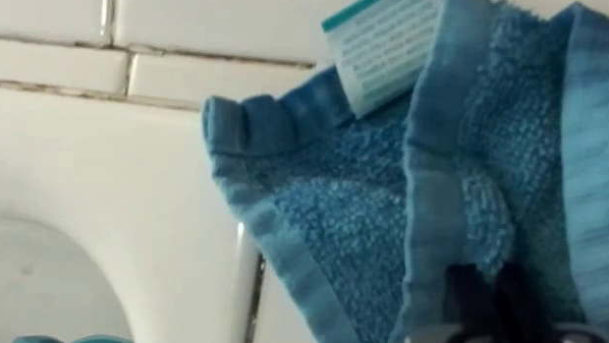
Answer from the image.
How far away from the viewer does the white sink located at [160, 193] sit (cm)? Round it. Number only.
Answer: 22
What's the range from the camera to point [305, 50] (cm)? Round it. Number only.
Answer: 21
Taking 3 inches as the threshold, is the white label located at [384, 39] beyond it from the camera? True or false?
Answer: True
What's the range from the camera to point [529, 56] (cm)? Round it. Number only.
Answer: 17
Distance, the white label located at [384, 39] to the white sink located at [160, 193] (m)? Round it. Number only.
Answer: 0.08
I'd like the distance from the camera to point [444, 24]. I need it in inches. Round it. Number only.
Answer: 7
